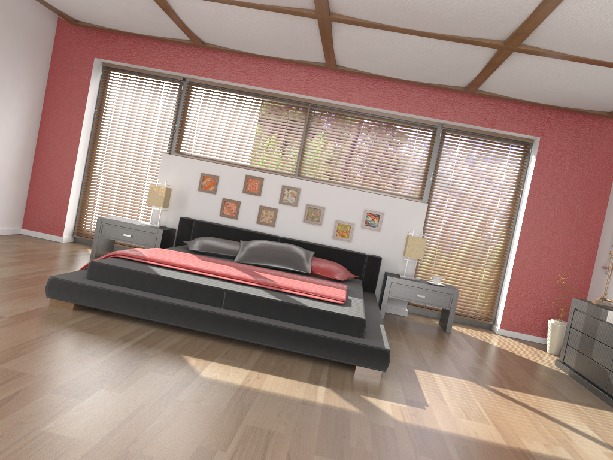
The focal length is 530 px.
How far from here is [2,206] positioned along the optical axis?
5.64m

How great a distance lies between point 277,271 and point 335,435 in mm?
2289

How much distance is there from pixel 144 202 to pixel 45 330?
336 cm

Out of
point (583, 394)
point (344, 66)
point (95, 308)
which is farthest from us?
point (344, 66)

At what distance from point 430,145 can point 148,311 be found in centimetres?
374

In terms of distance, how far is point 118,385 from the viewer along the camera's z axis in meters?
2.33

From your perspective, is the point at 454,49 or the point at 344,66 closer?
the point at 454,49

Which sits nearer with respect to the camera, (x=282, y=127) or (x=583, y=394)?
(x=583, y=394)

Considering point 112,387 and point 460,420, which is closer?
point 112,387

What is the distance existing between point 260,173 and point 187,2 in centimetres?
190

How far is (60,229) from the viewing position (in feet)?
19.7

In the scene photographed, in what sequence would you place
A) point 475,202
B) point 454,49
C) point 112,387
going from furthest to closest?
point 475,202 → point 454,49 → point 112,387

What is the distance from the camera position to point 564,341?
453 centimetres

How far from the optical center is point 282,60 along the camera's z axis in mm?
5472

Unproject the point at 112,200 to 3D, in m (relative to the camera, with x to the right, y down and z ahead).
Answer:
(-2.24, -0.34, 6.13)

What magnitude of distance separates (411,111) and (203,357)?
373 centimetres

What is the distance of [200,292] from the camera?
3412mm

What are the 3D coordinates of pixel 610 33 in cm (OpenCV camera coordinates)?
(186, -120, 325)

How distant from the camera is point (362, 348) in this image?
3175 millimetres

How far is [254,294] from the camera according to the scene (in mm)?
3404

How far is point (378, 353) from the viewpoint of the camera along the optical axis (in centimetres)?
317

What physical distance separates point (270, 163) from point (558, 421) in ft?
12.8

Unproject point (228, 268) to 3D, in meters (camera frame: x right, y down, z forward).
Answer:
(-0.59, 0.29, 4.01)
